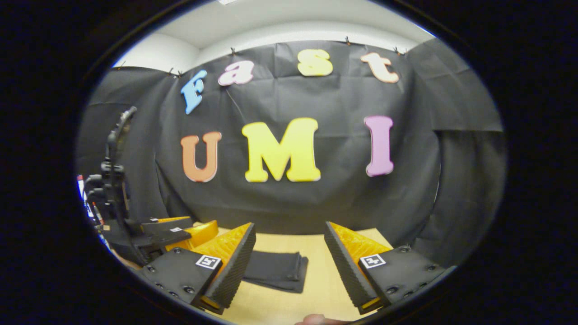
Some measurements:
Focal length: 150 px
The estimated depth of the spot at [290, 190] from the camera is 0.64 m.
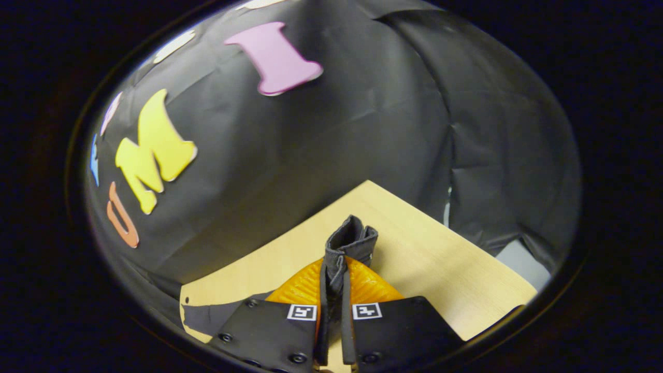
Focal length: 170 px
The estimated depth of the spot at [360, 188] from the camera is 0.50 m.
